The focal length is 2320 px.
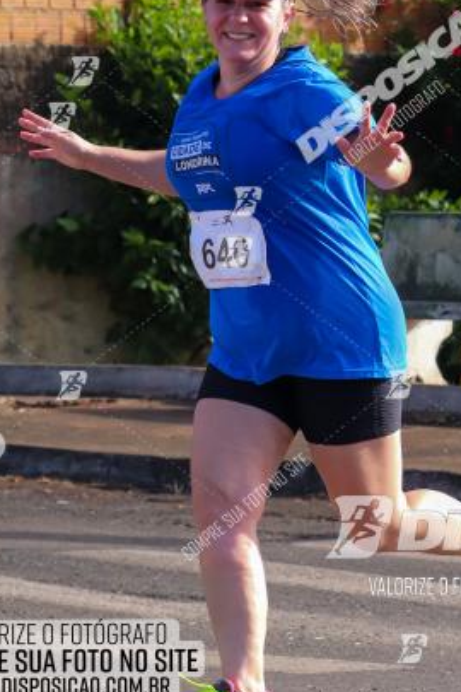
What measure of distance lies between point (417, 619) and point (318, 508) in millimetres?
3015

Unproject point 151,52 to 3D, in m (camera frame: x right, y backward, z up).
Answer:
(-0.56, -16.25, 2.05)

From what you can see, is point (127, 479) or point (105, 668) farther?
point (127, 479)

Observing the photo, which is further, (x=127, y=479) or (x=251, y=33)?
(x=127, y=479)

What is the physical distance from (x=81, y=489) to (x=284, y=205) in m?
5.88

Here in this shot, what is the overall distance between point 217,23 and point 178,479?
225 inches

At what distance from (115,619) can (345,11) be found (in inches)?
94.9

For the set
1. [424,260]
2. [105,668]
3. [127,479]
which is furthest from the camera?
[424,260]

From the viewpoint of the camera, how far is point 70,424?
1321 cm

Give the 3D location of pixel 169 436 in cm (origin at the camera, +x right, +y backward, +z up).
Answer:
(-33, -1261, -49)

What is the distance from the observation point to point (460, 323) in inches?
626

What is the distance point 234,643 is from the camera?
5949 millimetres

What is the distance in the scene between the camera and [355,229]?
6.00 m

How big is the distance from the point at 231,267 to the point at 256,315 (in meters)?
0.14

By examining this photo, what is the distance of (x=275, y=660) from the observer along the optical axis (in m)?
7.12

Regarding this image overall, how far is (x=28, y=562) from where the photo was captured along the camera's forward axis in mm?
9119

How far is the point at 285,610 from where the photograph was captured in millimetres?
8095

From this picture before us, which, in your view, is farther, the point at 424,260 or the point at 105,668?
the point at 424,260

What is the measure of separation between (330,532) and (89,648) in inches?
124

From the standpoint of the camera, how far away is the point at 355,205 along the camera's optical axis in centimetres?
603

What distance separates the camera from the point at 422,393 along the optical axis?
13.8m

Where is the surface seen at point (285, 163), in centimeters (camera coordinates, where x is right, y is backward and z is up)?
(14, -590, 46)

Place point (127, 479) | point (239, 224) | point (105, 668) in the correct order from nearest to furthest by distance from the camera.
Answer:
point (239, 224) → point (105, 668) → point (127, 479)
